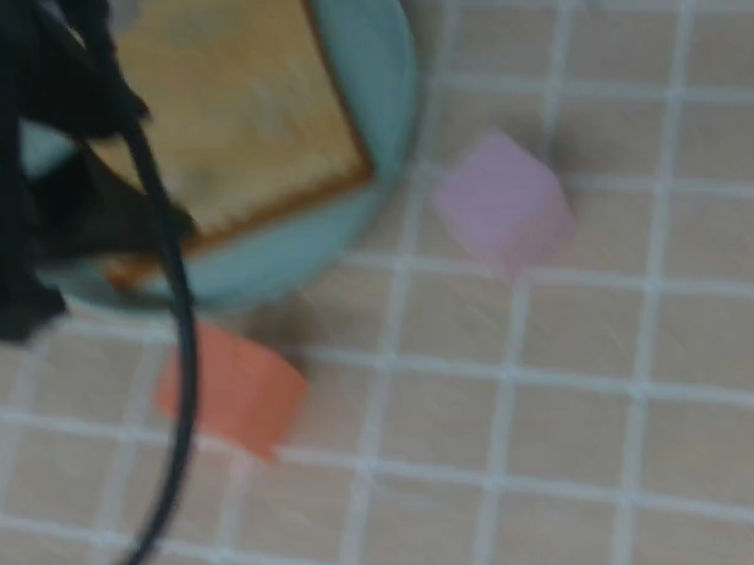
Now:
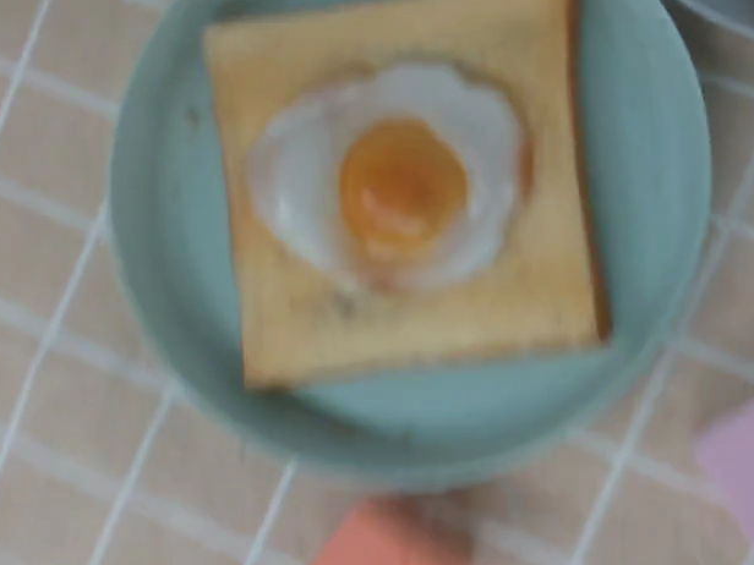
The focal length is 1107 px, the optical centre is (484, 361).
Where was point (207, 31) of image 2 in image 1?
hidden
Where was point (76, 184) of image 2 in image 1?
out of view
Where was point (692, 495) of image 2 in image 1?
[460, 274]
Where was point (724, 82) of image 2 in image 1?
out of view
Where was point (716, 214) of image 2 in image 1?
[425, 82]
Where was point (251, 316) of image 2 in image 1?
hidden
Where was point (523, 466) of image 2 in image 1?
[329, 297]
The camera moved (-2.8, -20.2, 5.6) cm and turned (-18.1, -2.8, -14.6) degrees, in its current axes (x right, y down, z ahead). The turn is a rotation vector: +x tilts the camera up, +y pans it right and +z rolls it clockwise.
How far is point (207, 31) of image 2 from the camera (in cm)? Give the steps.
Match in image 1: hidden, so can't triangulate
Depth by eye ≈ 35.5 cm
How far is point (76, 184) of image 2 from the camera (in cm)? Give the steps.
Match in image 1: out of view, so can't triangulate
Depth by eye ≈ 38.1 cm
